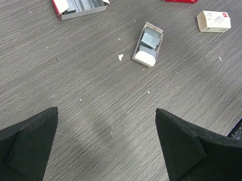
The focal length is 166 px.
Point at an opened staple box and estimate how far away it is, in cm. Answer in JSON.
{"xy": [148, 44], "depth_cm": 23.0}
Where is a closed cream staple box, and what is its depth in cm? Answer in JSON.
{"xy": [214, 21], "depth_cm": 27.7}
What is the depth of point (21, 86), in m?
0.19
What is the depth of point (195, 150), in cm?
8.2
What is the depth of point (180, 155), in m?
0.10
